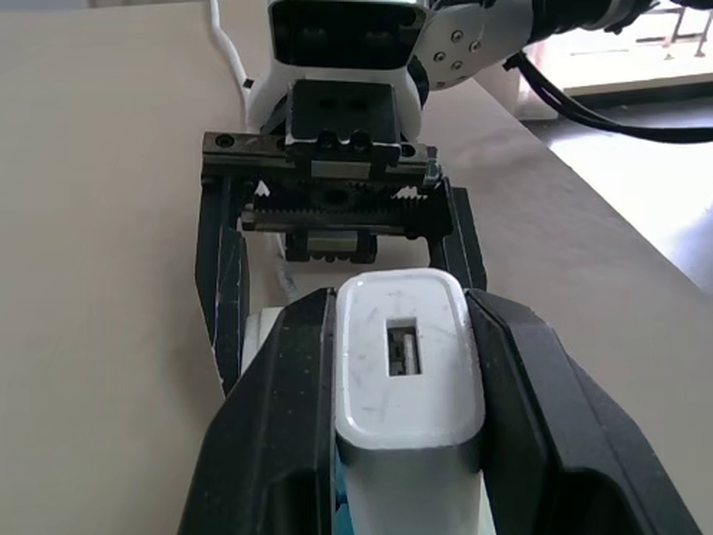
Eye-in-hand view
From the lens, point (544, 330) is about 3.2 inches away.
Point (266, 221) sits 7.4 inches from the camera.
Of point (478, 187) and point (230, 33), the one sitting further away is point (230, 33).
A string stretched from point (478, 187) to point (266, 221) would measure 5.2 inches.
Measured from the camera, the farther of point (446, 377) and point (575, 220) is point (575, 220).
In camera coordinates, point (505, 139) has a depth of 12.6 inches.
